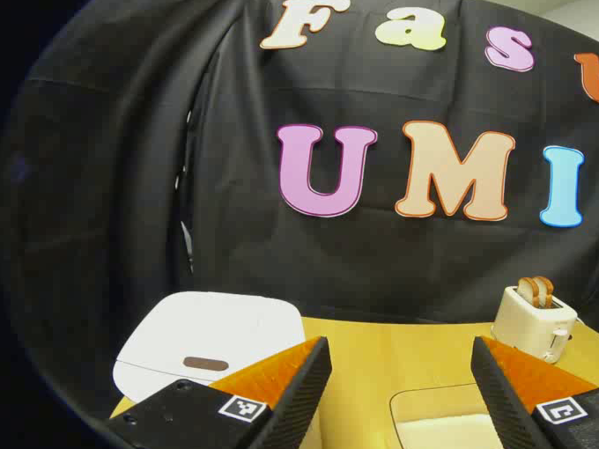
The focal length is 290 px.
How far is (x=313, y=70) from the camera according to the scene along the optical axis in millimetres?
758

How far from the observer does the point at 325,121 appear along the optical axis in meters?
0.77

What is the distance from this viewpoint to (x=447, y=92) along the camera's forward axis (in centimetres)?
62.8

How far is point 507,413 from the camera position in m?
0.06

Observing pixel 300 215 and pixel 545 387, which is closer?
pixel 545 387

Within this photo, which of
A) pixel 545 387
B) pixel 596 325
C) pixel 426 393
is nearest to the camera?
pixel 545 387

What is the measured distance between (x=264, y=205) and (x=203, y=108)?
0.41 meters

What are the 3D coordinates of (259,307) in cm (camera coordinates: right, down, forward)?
(-7.6, 15.5, 46.0)

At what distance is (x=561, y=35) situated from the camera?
0.43 m

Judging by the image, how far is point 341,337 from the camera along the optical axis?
656 mm

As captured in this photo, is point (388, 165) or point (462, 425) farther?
point (388, 165)

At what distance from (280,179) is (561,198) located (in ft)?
2.70

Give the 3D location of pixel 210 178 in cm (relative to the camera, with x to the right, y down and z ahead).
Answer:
(-28.1, -15.2, 83.2)

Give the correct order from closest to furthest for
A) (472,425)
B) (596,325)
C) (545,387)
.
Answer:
(545,387) < (472,425) < (596,325)

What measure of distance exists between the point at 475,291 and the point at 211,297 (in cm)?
69.5

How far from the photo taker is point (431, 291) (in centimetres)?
72.6

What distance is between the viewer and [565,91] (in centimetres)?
47.0

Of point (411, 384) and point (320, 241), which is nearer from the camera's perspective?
point (411, 384)

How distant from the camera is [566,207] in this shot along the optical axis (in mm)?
513

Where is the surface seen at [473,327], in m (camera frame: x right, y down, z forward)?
(0.460, 0.341, 0.631)

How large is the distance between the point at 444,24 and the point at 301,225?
0.86m

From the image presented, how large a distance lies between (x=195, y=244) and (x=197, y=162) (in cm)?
27.6

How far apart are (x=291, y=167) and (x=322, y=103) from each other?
0.23m
